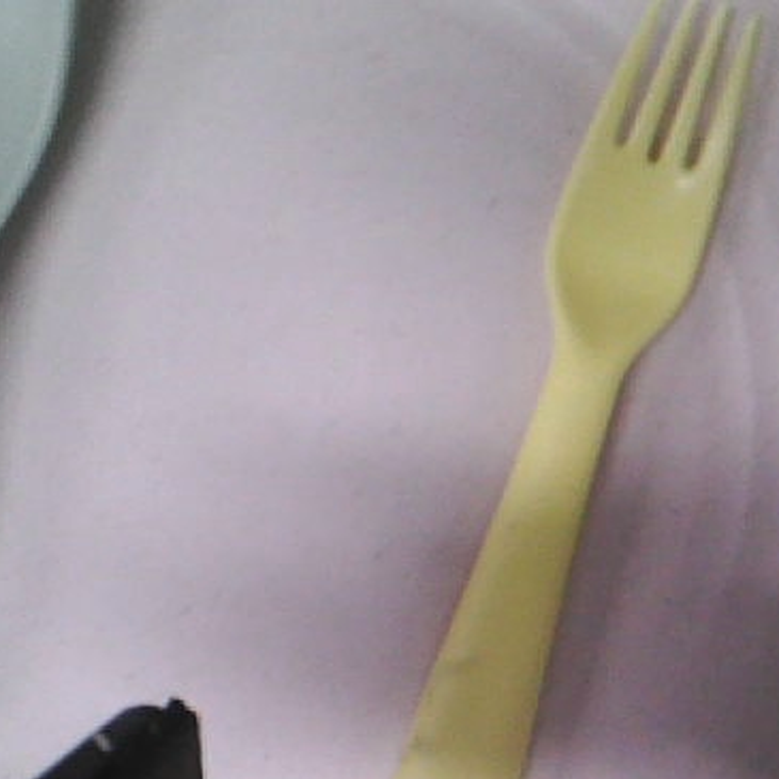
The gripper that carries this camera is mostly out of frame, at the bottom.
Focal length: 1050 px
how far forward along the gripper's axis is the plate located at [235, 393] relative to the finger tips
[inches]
3.3 inches more.
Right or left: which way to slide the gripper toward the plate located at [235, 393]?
The answer is left.
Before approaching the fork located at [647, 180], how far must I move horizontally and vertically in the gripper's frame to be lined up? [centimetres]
Aligning the claw with the fork located at [647, 180] in the end effector's frame takes 2.2 centimetres to the right and 5.7 centimetres up.
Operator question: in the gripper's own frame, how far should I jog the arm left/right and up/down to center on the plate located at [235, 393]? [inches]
It's 2.0 inches to the left and 0.8 inches up.
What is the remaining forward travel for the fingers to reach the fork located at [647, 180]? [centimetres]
The fork located at [647, 180] is 9.0 centimetres ahead.
